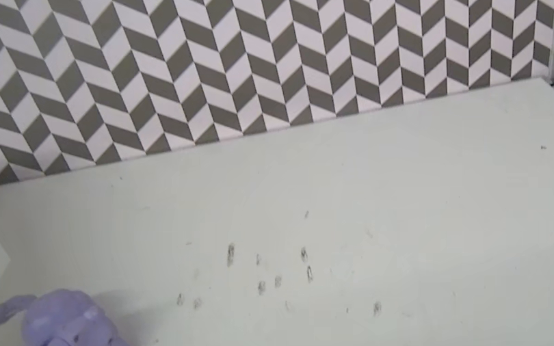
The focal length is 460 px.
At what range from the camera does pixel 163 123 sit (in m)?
0.492

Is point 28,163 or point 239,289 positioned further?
point 28,163

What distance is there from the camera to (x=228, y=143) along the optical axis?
46.7 centimetres

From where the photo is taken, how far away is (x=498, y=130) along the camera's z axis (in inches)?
15.27

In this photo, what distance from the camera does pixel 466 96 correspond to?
444mm

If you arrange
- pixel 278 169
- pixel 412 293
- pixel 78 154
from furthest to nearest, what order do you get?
pixel 78 154, pixel 278 169, pixel 412 293

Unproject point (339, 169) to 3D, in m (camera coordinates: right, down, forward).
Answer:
(0.058, -0.002, 0.395)

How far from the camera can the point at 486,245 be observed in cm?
28.5

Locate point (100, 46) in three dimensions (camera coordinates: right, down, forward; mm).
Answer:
(-154, -107, 452)

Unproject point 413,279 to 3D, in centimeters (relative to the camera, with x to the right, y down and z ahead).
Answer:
(8.7, 6.3, 27.7)

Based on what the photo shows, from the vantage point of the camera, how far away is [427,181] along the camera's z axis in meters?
0.352

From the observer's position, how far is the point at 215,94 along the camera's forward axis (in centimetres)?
47.6

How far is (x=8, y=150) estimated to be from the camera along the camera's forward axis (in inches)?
19.87

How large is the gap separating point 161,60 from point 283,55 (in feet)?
0.374

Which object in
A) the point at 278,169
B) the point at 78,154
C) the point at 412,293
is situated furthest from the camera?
the point at 78,154

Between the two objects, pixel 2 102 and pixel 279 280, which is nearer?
pixel 279 280

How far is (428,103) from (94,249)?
1.060 ft

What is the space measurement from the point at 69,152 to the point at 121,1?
6.23 inches

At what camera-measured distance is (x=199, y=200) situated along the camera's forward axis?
0.401m

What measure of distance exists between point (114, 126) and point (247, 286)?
257 millimetres

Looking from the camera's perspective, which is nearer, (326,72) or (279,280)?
(279,280)

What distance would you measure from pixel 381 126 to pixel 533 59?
0.191 meters

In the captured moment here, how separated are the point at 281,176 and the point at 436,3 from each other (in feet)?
0.728
